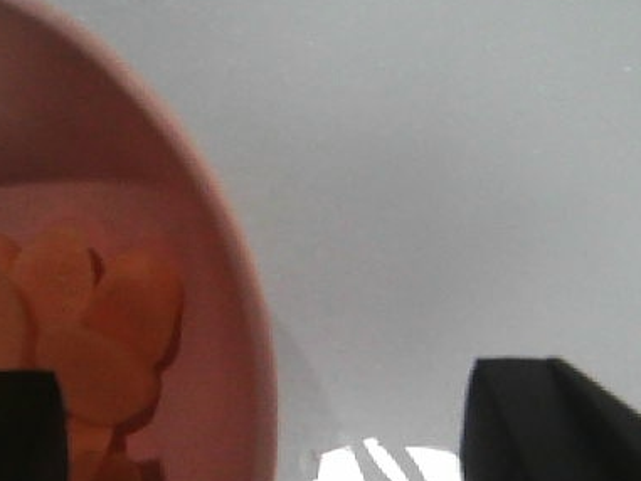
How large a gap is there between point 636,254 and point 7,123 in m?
0.14

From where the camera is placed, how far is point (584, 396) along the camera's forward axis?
10.4cm

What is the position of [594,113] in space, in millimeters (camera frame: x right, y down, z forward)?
(62, -29, 195)

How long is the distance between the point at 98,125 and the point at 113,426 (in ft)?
0.19

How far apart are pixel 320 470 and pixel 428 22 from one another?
0.10m

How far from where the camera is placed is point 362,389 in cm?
19.0

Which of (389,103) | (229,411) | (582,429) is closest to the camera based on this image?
(582,429)

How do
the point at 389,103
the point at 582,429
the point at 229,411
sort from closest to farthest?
the point at 582,429, the point at 229,411, the point at 389,103

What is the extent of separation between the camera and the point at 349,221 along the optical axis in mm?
190

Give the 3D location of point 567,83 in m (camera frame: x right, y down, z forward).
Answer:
(0.056, -0.036, 0.194)

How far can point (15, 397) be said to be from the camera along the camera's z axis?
104mm

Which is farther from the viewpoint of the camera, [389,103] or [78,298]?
[389,103]

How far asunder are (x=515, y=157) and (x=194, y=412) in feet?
0.30

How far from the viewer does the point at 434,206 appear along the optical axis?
7.54 inches

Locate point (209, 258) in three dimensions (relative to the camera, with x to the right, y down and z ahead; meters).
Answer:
(-0.022, 0.004, 0.164)

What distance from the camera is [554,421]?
0.10m

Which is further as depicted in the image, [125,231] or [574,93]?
[574,93]

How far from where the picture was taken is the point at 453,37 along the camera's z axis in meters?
0.19

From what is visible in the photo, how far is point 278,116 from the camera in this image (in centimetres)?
18.8

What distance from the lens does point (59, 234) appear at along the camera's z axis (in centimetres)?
16.6

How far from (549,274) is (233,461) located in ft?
0.29

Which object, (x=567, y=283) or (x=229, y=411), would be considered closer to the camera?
(x=229, y=411)

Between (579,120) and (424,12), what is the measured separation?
43 millimetres
